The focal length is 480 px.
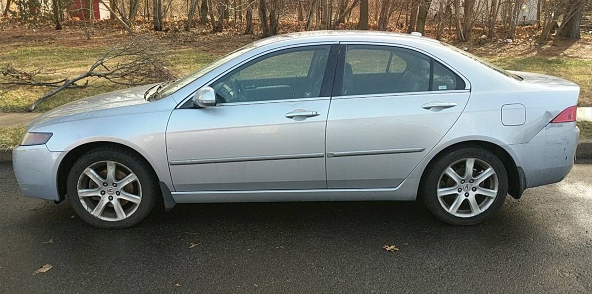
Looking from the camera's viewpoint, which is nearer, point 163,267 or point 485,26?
point 163,267

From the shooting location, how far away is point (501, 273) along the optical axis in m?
3.35

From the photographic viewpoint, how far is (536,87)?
13.0ft

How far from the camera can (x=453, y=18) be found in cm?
1595

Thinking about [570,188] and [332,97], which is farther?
[570,188]

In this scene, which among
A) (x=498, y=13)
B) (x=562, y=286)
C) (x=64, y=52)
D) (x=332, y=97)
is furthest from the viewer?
(x=498, y=13)

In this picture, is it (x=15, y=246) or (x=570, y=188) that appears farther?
(x=570, y=188)

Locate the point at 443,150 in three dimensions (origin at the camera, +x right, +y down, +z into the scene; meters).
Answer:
(1.21, 0.03, 3.90)

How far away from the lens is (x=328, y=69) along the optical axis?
3908mm

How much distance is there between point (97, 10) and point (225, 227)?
1979cm

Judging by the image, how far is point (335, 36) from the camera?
4059 mm

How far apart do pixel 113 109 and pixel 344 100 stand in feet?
6.24

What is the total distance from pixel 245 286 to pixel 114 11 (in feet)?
60.6

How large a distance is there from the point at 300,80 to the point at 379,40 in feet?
2.41

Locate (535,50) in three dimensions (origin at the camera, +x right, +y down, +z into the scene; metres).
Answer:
(7.46, -3.01, 14.88)

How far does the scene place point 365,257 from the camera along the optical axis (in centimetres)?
357

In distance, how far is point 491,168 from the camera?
392cm

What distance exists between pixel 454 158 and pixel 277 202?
162 cm

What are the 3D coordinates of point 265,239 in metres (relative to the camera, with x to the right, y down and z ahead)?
(-0.25, 0.74, 3.84)

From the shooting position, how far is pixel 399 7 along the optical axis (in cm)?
1563

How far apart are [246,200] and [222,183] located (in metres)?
0.25

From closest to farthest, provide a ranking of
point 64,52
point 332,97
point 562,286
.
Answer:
1. point 562,286
2. point 332,97
3. point 64,52

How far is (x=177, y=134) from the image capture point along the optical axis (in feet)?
12.3
